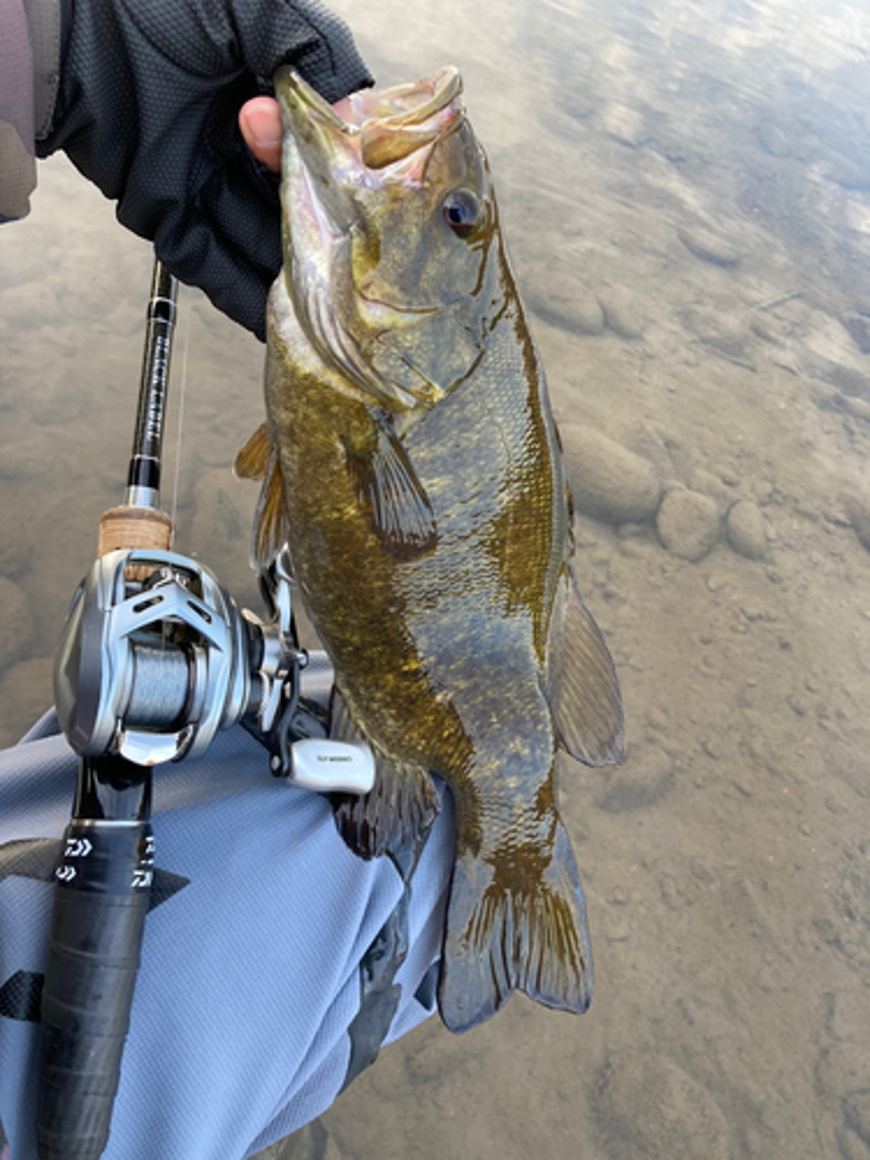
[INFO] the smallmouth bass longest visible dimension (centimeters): 34.0
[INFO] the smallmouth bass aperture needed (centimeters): 11.6
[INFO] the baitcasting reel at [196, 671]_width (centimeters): 11.0
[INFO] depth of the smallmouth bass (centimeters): 36.1
